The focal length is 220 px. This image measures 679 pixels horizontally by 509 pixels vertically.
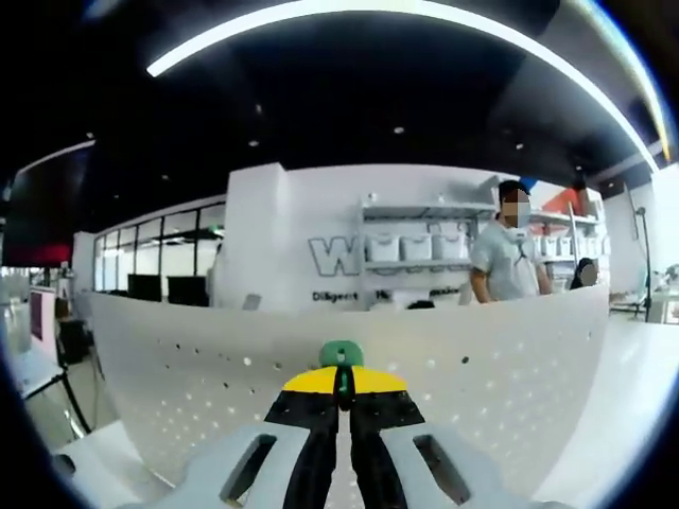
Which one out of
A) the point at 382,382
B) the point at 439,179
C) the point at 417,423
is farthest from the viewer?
the point at 439,179

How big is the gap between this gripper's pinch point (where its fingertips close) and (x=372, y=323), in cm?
2.0

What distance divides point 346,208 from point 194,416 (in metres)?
2.663

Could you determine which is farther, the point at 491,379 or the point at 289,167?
the point at 289,167

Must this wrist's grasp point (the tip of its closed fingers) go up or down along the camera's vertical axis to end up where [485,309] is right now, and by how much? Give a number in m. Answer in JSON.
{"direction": "up", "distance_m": 0.024}

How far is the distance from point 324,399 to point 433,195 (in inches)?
114.02

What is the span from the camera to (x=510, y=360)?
0.124m

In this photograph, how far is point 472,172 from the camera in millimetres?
2546

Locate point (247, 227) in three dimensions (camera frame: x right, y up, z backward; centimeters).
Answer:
(-114.6, 42.2, -250.3)

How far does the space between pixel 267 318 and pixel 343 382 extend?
0.226ft

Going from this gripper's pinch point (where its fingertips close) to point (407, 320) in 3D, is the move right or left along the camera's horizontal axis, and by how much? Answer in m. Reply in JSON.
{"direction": "right", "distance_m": 0.029}

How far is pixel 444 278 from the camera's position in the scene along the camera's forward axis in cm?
254.9

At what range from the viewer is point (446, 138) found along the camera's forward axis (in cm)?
206.8

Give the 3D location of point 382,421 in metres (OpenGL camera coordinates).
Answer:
(0.013, -0.054, -0.061)

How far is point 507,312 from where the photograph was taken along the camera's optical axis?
0.416ft

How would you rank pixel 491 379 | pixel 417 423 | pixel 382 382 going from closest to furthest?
pixel 417 423 → pixel 382 382 → pixel 491 379

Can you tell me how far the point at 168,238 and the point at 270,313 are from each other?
4.691 m

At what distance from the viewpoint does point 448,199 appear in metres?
2.565

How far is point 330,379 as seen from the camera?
0.093 meters

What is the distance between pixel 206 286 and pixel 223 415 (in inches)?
106.58

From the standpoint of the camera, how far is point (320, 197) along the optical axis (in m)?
2.712

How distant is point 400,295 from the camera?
2.225 metres

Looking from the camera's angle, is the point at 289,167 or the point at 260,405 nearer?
the point at 260,405

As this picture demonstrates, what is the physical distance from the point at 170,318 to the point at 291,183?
2.877 metres

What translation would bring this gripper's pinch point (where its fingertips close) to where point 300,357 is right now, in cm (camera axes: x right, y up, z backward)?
(-4.0, -0.8, -1.1)

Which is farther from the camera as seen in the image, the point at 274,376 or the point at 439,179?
the point at 439,179

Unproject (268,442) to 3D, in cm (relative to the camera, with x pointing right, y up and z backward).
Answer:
(-2.2, -5.4, -4.9)
